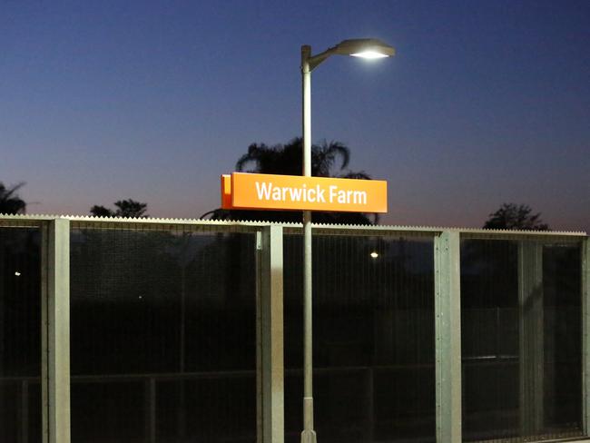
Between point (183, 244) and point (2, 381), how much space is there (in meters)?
2.52

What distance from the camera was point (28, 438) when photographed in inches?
365

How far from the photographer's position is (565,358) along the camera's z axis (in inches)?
510

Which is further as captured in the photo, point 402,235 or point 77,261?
point 402,235

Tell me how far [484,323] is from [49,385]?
6.17 m

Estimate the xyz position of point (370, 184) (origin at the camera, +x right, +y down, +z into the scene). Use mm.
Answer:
(939, -456, 10406)

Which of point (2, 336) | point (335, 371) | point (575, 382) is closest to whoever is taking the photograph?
point (2, 336)

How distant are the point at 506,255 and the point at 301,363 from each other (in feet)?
12.5

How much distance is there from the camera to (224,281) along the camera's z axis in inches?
403

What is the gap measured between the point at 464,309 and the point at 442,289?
1.69 feet

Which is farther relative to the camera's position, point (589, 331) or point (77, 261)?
point (589, 331)

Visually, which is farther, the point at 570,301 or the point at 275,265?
the point at 570,301

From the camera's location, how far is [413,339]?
37.7ft

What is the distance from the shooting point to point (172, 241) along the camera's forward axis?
9945 mm

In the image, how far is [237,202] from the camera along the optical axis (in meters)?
9.76

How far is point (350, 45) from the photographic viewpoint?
9.47m

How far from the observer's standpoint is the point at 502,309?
12344 millimetres

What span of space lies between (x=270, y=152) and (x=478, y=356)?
24.6 metres

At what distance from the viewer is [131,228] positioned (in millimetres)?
9742

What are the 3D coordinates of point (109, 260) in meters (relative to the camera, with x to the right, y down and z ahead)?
(-2.13, 0.45, 9.66)

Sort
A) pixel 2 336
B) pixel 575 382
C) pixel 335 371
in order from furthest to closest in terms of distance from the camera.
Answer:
pixel 575 382
pixel 335 371
pixel 2 336

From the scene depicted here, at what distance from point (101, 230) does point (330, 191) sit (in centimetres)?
274

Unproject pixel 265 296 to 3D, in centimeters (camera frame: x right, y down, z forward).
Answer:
(-37, 93, 1039)
